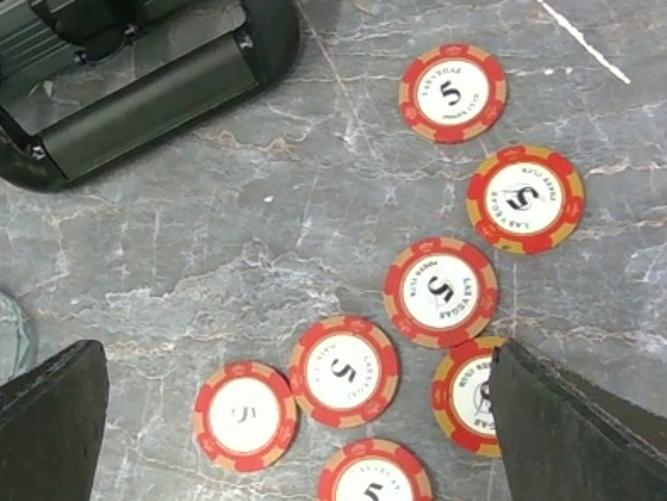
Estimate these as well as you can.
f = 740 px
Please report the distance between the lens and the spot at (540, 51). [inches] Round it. 11 in
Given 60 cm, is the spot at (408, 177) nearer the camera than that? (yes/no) yes
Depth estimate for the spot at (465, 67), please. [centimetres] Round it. 28 cm
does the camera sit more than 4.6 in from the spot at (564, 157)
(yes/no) yes
